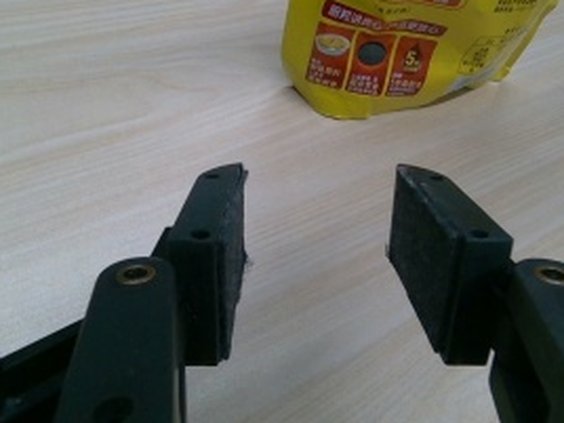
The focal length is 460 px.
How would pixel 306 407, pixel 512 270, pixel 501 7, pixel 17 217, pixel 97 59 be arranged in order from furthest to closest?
pixel 97 59 → pixel 501 7 → pixel 17 217 → pixel 306 407 → pixel 512 270

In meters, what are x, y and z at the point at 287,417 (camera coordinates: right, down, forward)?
(0.002, 0.059, 0.132)

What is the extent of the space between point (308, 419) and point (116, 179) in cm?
10.7

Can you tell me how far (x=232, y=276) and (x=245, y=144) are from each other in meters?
0.11

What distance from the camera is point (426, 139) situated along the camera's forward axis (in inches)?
8.35

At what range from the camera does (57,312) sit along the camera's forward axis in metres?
0.14

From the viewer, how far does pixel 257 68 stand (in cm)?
22.1

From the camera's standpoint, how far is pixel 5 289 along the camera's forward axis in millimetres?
140

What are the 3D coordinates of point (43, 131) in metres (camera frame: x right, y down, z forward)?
(-0.093, -0.031, 0.177)

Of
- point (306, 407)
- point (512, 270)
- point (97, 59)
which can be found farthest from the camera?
point (97, 59)

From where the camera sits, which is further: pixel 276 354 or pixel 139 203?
pixel 139 203

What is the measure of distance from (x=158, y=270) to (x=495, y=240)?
0.185 feet

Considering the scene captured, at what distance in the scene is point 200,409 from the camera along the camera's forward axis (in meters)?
0.13

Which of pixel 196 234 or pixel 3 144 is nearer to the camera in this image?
pixel 196 234

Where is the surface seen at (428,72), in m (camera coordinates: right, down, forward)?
(0.064, -0.061, 0.199)

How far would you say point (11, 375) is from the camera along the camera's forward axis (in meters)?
0.06

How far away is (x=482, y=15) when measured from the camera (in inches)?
6.97

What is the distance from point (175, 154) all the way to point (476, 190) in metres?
0.13

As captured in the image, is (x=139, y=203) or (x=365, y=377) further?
(x=139, y=203)

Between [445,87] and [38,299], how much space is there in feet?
0.60

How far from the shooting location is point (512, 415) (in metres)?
0.07

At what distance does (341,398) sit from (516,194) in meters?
0.12

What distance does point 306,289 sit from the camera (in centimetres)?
15.7
